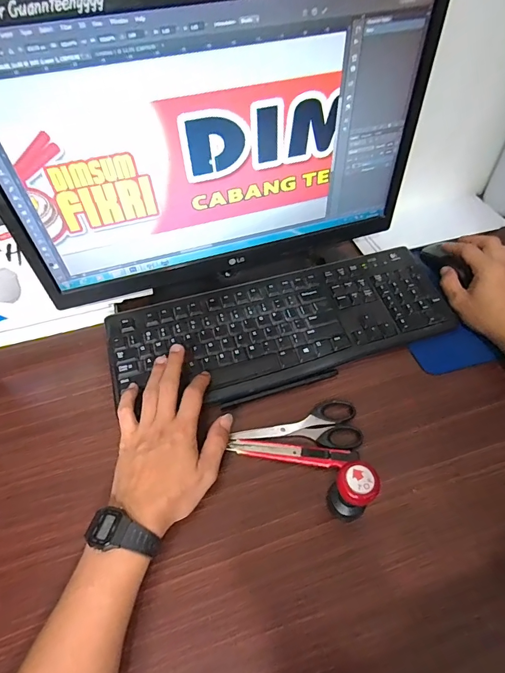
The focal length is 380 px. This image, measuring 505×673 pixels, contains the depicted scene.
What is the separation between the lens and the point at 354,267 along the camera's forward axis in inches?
21.32

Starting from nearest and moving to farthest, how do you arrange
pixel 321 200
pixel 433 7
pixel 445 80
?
1. pixel 433 7
2. pixel 321 200
3. pixel 445 80

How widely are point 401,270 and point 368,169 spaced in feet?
0.524

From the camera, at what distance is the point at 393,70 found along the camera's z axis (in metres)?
0.369

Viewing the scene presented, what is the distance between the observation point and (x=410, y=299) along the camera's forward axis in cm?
51.3

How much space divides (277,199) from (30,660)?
1.516 feet

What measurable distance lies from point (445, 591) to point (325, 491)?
139 millimetres

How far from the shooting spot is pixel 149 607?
0.326m

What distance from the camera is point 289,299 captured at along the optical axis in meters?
0.509

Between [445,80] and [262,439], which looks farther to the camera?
[445,80]

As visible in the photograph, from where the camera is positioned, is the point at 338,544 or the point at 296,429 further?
the point at 296,429

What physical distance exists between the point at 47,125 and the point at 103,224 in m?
0.095

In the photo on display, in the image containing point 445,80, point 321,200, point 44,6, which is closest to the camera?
point 44,6

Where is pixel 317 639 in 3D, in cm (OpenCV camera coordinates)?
(5.6, 26.3, 32.9)

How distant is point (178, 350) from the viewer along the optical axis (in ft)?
1.379

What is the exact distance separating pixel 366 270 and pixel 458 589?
0.381 m

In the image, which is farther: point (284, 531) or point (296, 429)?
point (296, 429)

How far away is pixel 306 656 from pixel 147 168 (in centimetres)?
45.9

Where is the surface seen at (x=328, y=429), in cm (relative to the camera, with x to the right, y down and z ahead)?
(8.4, 10.4, 42.2)

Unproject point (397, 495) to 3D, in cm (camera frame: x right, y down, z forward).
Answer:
(14.8, 16.4, 38.9)

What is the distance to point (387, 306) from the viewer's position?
508mm

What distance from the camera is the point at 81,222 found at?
380 mm

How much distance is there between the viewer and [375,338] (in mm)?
481
